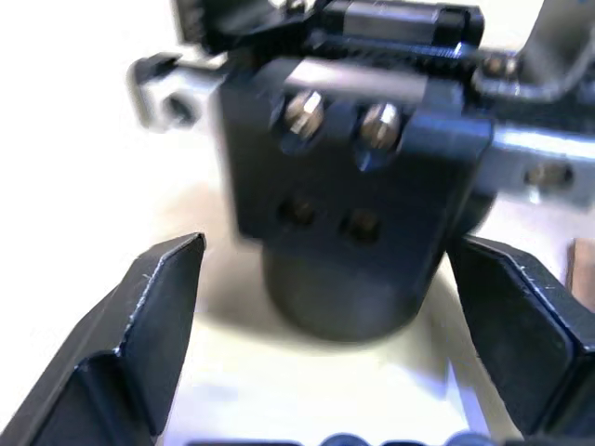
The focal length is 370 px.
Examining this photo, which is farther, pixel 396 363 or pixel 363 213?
pixel 396 363

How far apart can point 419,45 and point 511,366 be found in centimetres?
6.7

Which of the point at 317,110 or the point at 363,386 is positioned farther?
the point at 363,386

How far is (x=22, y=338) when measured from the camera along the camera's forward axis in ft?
0.31

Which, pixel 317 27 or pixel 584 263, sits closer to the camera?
pixel 317 27

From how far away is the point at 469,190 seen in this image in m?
0.07

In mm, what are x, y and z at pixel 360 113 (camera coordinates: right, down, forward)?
(10, -18, 60)

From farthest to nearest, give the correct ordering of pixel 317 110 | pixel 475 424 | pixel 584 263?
1. pixel 584 263
2. pixel 475 424
3. pixel 317 110

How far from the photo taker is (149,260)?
0.07 metres

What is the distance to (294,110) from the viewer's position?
2.40 inches

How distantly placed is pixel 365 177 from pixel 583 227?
10.4cm

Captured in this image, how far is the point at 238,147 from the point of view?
67 millimetres

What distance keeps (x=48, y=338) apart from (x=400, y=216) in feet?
0.31

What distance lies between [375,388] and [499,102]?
6.9cm

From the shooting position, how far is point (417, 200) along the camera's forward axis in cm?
6.4

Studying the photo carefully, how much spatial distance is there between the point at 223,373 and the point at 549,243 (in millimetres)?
109

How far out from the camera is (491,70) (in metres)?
0.07

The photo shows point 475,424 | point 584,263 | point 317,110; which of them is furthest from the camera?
point 584,263

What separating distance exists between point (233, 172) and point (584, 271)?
0.11 m

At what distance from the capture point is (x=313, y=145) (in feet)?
0.20

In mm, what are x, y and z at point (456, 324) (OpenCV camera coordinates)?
(44, 29, 99)

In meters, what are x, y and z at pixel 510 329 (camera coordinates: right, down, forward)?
(0.042, 0.021, 0.070)

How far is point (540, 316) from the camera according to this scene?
0.06 meters
